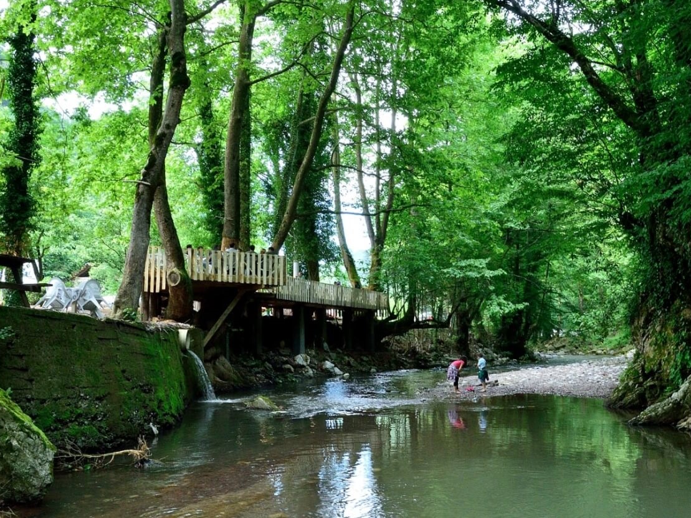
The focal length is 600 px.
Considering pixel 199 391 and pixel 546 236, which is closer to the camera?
pixel 199 391

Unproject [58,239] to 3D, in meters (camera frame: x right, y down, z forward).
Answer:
(-12.73, -0.87, 27.57)

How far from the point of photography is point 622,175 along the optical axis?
11103 millimetres

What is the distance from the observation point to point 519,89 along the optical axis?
1072 cm

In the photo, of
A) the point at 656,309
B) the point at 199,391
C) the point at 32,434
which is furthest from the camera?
the point at 199,391

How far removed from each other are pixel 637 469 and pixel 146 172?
337 inches

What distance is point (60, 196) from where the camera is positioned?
1708cm

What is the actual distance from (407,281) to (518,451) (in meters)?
16.7

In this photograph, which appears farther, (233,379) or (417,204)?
(417,204)

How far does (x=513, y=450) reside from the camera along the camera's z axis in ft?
23.5

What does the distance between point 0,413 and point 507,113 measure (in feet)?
75.0

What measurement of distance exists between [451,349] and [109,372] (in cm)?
2257

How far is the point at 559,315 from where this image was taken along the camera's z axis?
3038cm

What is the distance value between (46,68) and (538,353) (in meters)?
26.9

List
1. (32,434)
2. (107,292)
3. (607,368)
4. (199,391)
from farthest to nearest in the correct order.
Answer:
(107,292), (607,368), (199,391), (32,434)

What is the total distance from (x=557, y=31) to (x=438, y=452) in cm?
708

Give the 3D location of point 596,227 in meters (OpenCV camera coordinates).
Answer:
(5.38, -0.67, 12.54)

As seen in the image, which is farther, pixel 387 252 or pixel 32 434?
pixel 387 252

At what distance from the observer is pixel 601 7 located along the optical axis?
10365mm

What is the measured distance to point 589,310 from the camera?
98.6 ft

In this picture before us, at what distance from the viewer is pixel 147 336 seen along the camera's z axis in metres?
9.40

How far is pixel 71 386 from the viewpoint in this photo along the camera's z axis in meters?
6.99

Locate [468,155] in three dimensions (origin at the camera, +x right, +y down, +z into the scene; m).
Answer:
(4.79, -4.02, 23.01)
